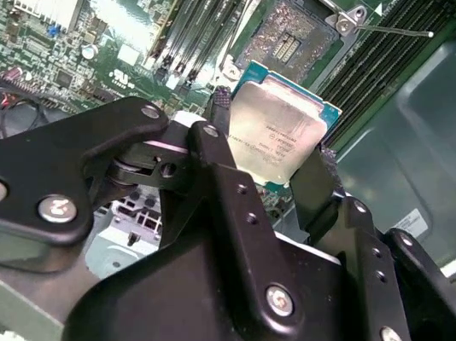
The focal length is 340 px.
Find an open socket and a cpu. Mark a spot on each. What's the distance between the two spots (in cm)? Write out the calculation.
Open socket: pixel (293, 33), depth: about 23.4 cm
Cpu: pixel (278, 128), depth: about 14.6 cm
Gap in the image plane: about 7.7 cm
Depth gap = 23.4 - 14.6 = 8.8 cm
Straight-line distance = sqrt(gap in the image plane^2 + depth gap^2) = sqrt(7.7^2 + 8.8^2) = 11.7 cm
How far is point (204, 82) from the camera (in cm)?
26.1
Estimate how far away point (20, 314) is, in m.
0.06
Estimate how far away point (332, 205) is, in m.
0.12
